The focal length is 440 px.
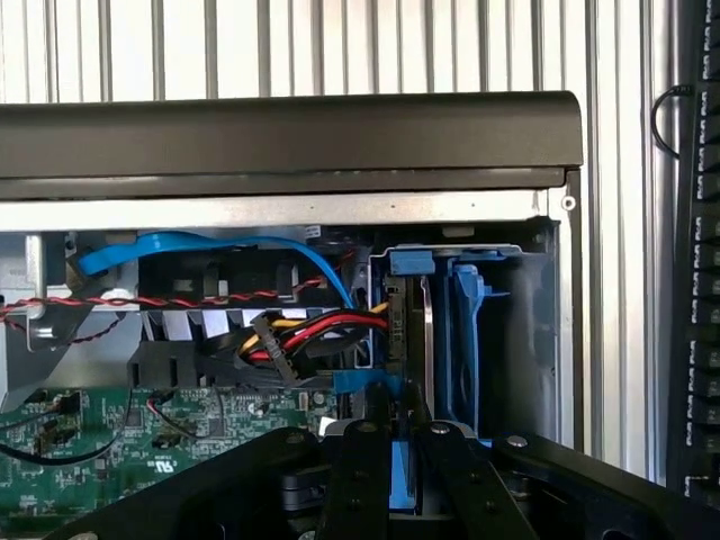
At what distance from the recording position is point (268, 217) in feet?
0.515

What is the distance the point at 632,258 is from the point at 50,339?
0.366m

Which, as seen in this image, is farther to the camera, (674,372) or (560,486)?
(674,372)

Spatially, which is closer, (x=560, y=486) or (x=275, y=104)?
(x=560, y=486)

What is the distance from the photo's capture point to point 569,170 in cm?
15.5

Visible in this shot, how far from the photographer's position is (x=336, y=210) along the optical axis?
0.157 meters

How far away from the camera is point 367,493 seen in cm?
7.7

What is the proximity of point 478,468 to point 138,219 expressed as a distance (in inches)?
5.43

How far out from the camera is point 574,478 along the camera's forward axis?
0.285 ft

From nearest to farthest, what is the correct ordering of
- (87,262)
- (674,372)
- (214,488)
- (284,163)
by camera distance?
(214,488)
(284,163)
(87,262)
(674,372)

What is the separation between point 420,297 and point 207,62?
26.5 centimetres

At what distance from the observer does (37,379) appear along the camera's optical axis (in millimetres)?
250

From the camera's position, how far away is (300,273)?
223mm

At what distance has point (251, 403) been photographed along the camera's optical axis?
312mm

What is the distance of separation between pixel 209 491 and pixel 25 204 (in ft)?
0.452

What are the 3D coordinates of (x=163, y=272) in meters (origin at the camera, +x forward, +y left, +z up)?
(0.228, 0.101, 0.001)

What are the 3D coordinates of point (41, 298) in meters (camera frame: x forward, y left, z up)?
(0.164, 0.120, -0.009)

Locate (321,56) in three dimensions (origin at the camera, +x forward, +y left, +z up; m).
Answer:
(0.330, 0.029, 0.163)

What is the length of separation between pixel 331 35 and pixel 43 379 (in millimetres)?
300

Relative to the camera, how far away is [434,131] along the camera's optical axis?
0.155 meters

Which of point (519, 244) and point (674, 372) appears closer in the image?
point (519, 244)

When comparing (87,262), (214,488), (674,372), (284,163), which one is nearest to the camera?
(214,488)

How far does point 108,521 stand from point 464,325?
15.6 cm
